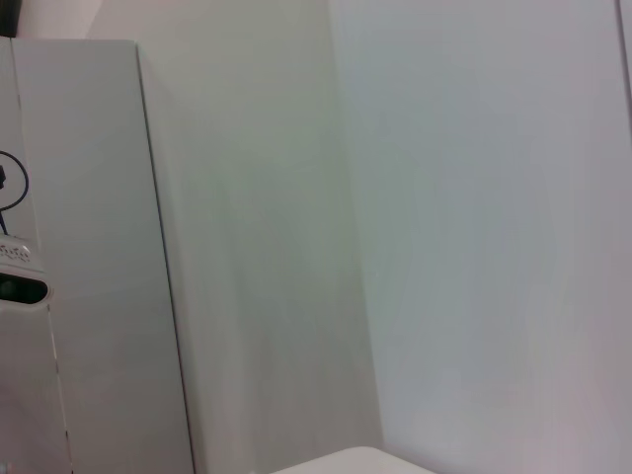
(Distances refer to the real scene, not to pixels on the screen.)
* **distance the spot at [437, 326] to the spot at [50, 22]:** 101.4 inches
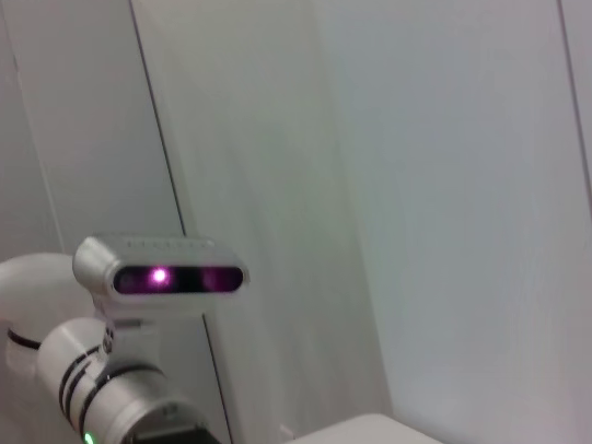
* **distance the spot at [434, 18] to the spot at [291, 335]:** 34.5 inches
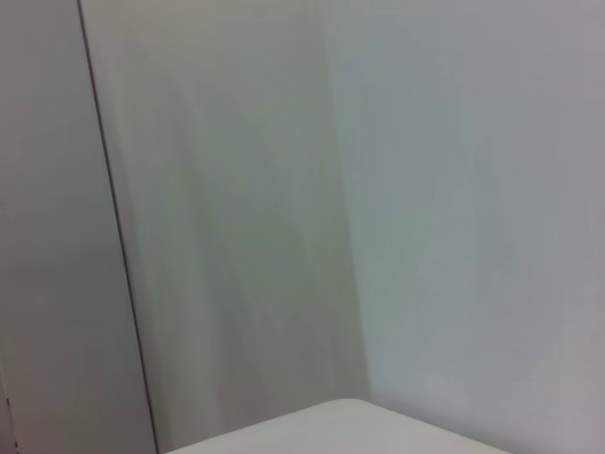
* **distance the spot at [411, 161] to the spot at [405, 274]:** 4.2 inches
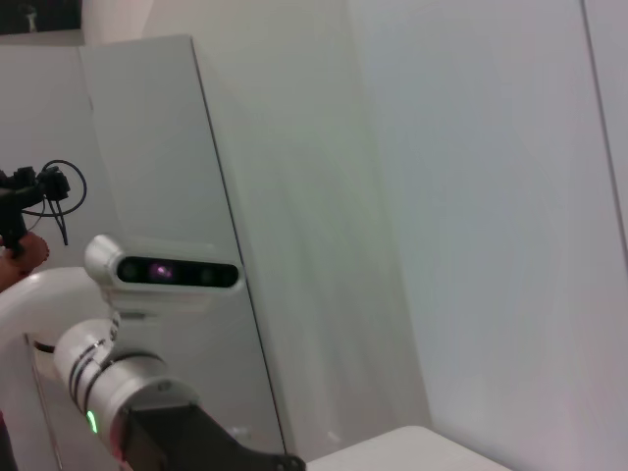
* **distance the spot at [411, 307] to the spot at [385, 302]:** 12.8 inches
